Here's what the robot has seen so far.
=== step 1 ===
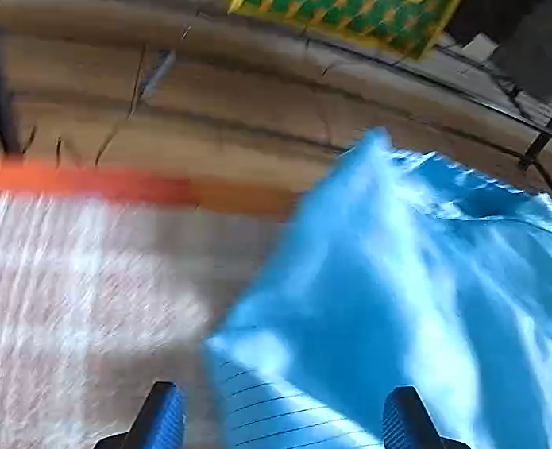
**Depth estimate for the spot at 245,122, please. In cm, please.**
The spot at 245,122 appears at a camera distance of 85.5 cm.

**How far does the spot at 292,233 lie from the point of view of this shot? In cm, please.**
The spot at 292,233 sits 19.8 cm from the camera.

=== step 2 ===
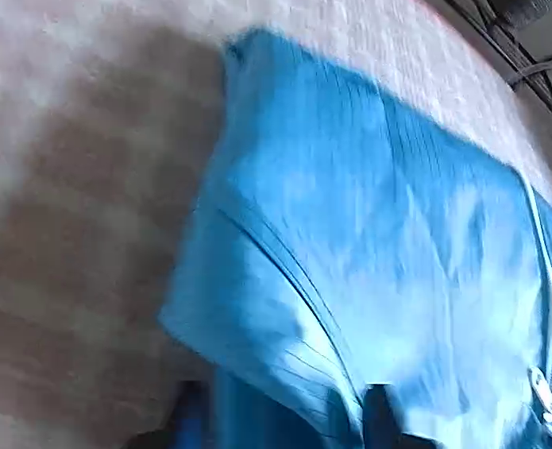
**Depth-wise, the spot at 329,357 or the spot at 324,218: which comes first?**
Of the spot at 329,357 and the spot at 324,218, the one in front from the camera's view is the spot at 329,357.

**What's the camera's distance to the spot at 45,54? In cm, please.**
From the look of it, the spot at 45,54 is 18.7 cm from the camera.

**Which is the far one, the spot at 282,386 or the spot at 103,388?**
Of the spot at 282,386 and the spot at 103,388, the one with the larger depth is the spot at 103,388.

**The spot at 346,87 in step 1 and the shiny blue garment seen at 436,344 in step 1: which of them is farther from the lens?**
Of the spot at 346,87 in step 1 and the shiny blue garment seen at 436,344 in step 1, the one sitting further away is the spot at 346,87 in step 1.

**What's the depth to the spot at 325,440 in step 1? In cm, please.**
The spot at 325,440 in step 1 has a depth from the camera of 14.2 cm.

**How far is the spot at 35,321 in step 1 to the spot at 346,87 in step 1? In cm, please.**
The real-world distance between the spot at 35,321 in step 1 and the spot at 346,87 in step 1 is approximately 101.2 cm.

